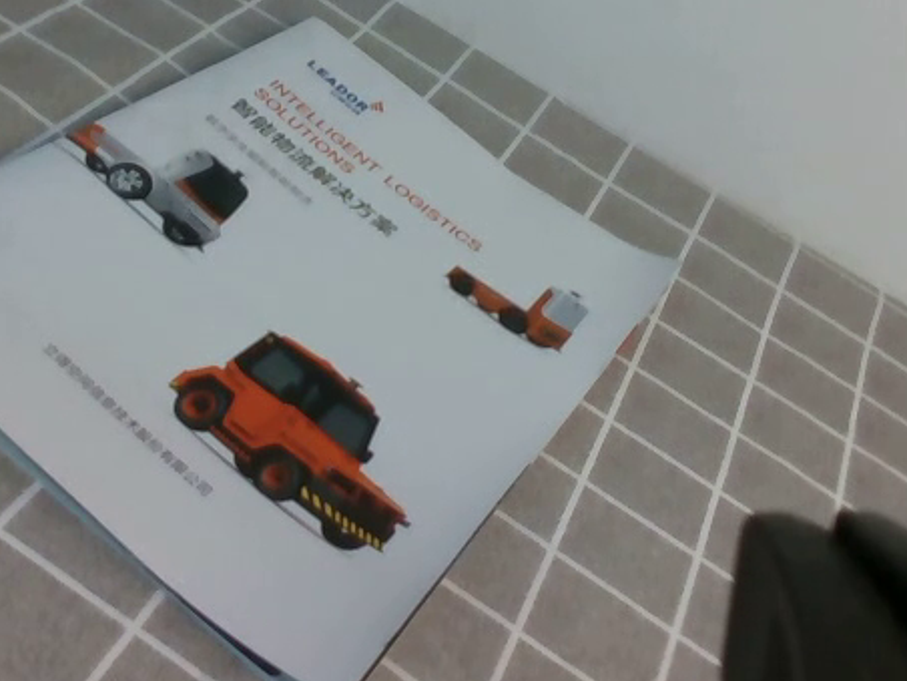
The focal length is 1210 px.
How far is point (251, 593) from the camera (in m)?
0.35
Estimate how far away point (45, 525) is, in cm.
34.4
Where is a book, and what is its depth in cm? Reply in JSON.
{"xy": [259, 314], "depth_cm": 42.9}
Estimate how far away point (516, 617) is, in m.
0.39
